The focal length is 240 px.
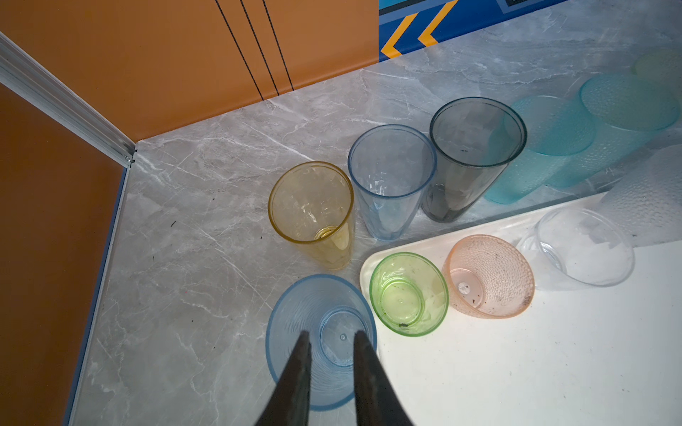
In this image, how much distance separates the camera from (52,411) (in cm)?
33.7

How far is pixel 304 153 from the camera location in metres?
0.44

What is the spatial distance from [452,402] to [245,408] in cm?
23.3

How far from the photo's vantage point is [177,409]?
29.4cm

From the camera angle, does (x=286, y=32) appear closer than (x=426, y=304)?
No

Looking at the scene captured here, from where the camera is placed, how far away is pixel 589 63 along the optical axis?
1.357ft

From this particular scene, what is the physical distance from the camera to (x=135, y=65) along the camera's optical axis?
0.44m

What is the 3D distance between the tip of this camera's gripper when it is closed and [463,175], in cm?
19.7

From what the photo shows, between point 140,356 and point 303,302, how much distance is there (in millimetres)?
282

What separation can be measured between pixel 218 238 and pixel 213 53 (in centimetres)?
33.1

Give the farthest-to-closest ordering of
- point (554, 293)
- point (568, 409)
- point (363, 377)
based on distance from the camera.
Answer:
1. point (554, 293)
2. point (568, 409)
3. point (363, 377)

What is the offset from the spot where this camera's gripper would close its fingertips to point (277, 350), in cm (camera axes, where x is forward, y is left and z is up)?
(9.3, 4.2, -5.3)

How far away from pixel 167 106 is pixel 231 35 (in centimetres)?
20.7

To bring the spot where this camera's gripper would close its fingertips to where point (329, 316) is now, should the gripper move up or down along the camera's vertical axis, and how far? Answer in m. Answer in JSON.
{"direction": "down", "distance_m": 0.080}

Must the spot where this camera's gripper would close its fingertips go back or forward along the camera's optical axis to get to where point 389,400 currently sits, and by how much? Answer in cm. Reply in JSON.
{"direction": "back", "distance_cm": 3.2}

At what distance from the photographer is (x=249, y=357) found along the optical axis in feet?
1.00

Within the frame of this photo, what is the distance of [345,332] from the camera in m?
0.30

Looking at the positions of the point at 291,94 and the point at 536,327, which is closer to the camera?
the point at 536,327

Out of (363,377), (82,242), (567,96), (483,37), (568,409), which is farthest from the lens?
(483,37)

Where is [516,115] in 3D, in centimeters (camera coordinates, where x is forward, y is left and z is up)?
(22.6, -17.4, 8.2)

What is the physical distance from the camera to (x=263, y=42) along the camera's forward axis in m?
0.46

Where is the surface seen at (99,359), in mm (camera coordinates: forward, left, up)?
(336, 328, -199)

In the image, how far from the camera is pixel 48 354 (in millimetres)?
349

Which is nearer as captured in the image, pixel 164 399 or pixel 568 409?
pixel 568 409

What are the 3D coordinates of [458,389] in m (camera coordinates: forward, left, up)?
(0.253, -0.134, -0.180)

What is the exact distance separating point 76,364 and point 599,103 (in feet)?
2.53

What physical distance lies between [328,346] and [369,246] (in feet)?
0.43
